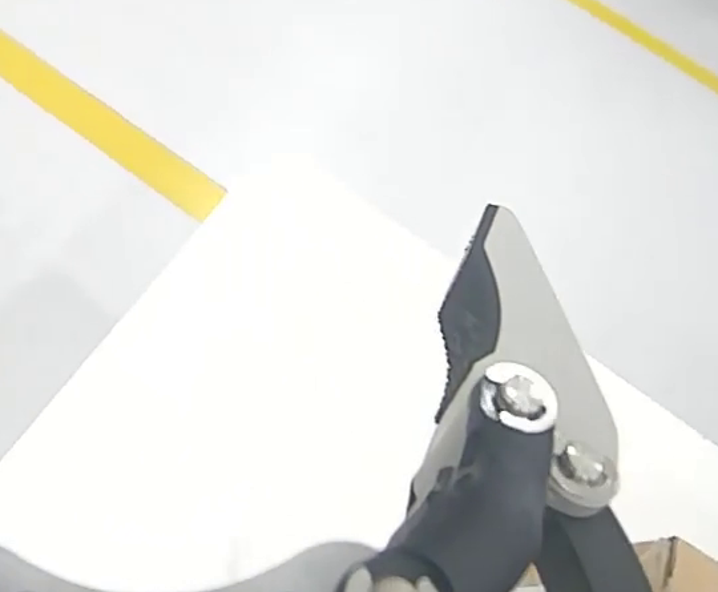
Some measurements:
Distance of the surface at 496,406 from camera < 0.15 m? yep
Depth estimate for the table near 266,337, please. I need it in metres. 0.535
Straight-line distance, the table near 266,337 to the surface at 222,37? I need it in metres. 1.156
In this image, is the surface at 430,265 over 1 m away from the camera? nope
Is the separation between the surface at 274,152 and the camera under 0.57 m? nope
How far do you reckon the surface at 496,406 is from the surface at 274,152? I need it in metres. 1.348
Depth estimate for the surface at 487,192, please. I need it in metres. 1.611
